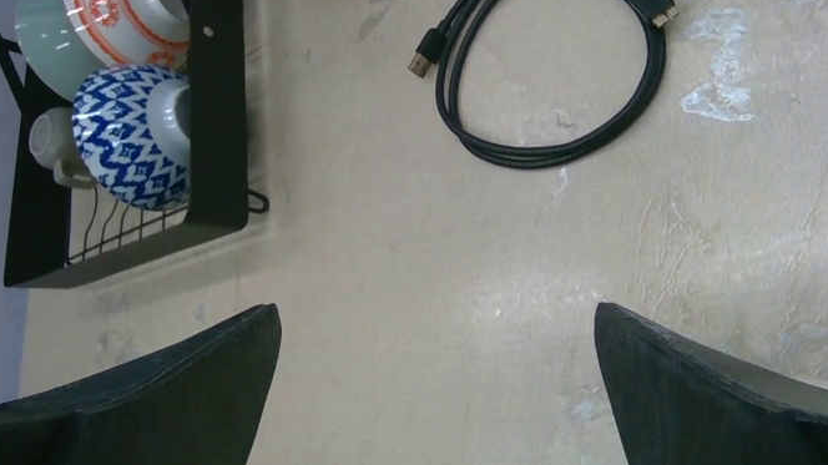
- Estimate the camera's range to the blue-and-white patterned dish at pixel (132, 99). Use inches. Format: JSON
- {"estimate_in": 14.6}
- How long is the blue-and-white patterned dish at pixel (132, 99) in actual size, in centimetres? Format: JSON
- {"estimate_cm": 10.0}
